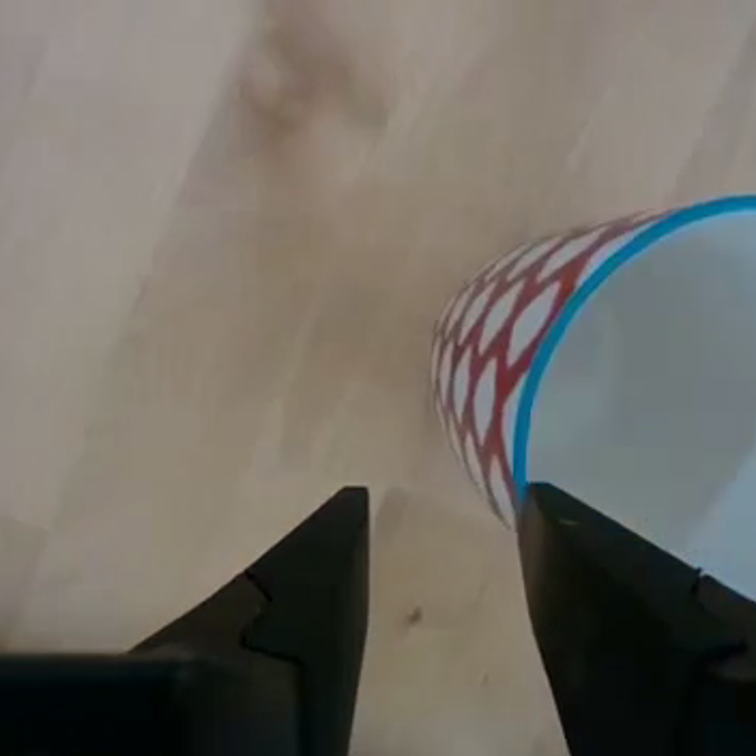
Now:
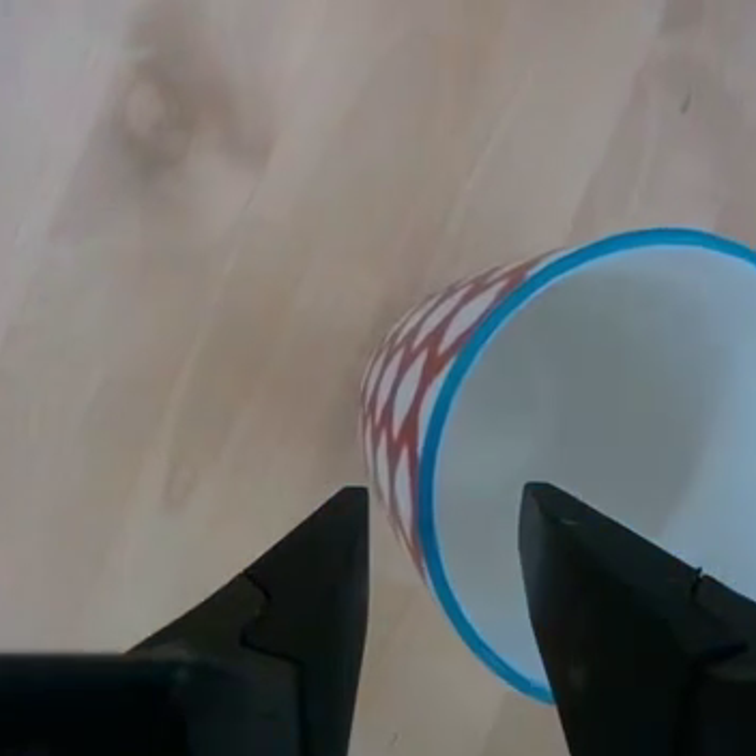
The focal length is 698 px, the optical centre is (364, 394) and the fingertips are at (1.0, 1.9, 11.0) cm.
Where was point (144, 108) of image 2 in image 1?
[268, 79]
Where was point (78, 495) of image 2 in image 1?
[202, 445]
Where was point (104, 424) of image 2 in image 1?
[227, 378]
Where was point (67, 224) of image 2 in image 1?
[195, 190]
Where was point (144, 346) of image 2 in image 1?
[265, 304]
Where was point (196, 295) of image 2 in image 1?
[314, 254]
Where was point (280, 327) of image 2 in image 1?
[394, 283]
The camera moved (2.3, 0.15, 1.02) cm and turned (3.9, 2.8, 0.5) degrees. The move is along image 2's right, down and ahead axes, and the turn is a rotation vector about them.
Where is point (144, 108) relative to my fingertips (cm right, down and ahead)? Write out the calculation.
Match in image 1: (268, 79)
Lens distortion: small
With the camera's turn undone = (268, 79) rotated by (-3.9, -2.8, -0.5) degrees = (234, 133)
Shift in x = 234 − 144 = 90 px
Pixels from centre = 234 − 364 = -130 px
Depth = (focal length × move right − pixels from centre × move ahead) / shift = (698 × 2.3 − (-130) × 1.02) / 90 = (1605.4 − (-132.6)) / 90 = 1738 / 90 = 19.3 cm
Right of the camera = (x − centre x) × depth / focal length = (144 − 364) × 19.3 / 698 = -6.1 cm
Down from the camera = (y − centre y) × depth / focal length = (108 − 394) × 19.3 / 698 = -7.9 cm
From the fingertips = (right, down, depth) − fingertips = (-6.1, -7.9, 19.3) − (1.0, 1.9, 11.0) = (-7.1, -9.8, 8.3) cm
Between the fingers? no
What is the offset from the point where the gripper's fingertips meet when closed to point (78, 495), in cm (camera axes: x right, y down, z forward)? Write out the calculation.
Match in image 1: (202, 445)
Lens distortion: small
With the camera's turn undone = (202, 445) rotated by (-3.9, -2.8, -0.5) degrees = (165, 496)
Shift in x = 165 − 78 = 87 px
Pixels from centre = 165 − 364 = -199 px
Depth = (focal length × move right − pixels from centre × move ahead) / shift = (698 × 2.3 − (-199) × 1.02) / 87 = (1605.4 − (-202.98)) / 87 = 1808.38 / 87 = 20.8 cm
Right of the camera = (x − centre x) × depth / focal length = (78 − 364) × 20.8 / 698 = -8.5 cm
Down from the camera = (y − centre y) × depth / focal length = (495 − 394) × 20.8 / 698 = 3.0 cm
From the fingertips = (right, down, depth) − fingertips = (-8.5, 3.0, 20.8) − (1.0, 1.9, 11.0) = (-9.5, 1.1, 9.8) cm
Between the fingers? no
